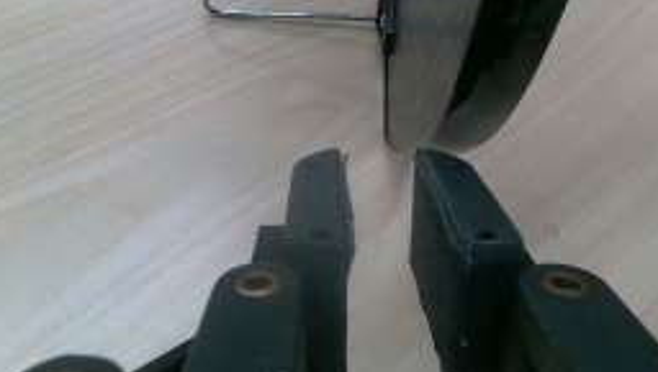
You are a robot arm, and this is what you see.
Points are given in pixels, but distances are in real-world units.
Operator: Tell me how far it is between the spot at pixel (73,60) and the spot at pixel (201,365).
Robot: 172 millimeters
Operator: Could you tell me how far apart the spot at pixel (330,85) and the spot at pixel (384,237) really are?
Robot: 64 millimeters
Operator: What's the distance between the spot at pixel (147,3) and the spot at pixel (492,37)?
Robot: 175 millimeters
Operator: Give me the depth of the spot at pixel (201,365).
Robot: 61 millimeters
